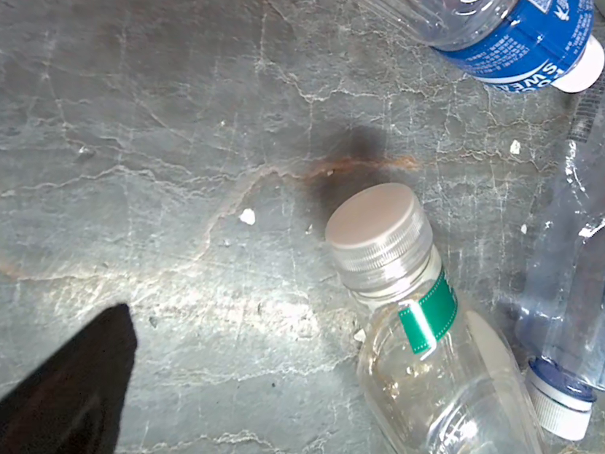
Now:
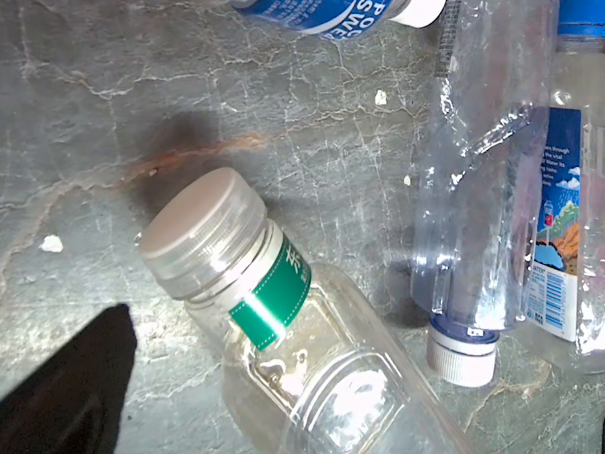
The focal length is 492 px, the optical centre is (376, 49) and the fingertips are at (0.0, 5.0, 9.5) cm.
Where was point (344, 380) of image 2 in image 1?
[476, 398]
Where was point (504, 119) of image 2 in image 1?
out of view
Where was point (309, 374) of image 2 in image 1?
[452, 384]
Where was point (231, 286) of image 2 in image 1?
[403, 291]
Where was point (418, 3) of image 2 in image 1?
[577, 72]
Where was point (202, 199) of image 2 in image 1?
[386, 209]
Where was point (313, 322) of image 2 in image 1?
[459, 340]
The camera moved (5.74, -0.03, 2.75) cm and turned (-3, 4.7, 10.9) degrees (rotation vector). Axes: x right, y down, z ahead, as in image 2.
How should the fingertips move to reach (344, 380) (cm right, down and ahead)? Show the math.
In image 1: (476, 398)
Lens distortion: small
Corrected for the turn = (476, 398) rotated by (3, -4.7, -10.9) degrees = (490, 335)
Parallax in x = 490 − 344 = 146 px
Pixels from centre = 490 − 376 = 114 px
Depth = (focal length × move right − pixels from centre × move ahead) ÷ parallax = (492 × 5.74 − 114 × 2.75) ÷ 146 = (2824.08 − 313.5) ÷ 146 = 2510.58 ÷ 146 = 17.2 cm
Right of the camera ≈ -1.1 cm
Down from the camera ≈ 10.9 cm
Offset = (right, down, depth) − fingertips = (-1.1, 10.9, 17.2) − (0.0, 5.0, 9.5) = (-1.1, 5.9, 7.7) cm
Is that point where the fingertips would close? no
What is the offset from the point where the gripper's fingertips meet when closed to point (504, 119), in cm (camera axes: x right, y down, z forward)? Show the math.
In image 1: out of view, so can't triangulate
Estimated depth ≈ 22.1 cm
Right of the camera ≈ 5.8 cm
Down from the camera ≈ 3.0 cm
Offset = (right, down, depth) − fingertips = (5.8, 3.0, 22.1) − (0.0, 5.0, 9.5) = (5.8, -2.0, 12.6) cm
Is that point where the fingertips would close? no
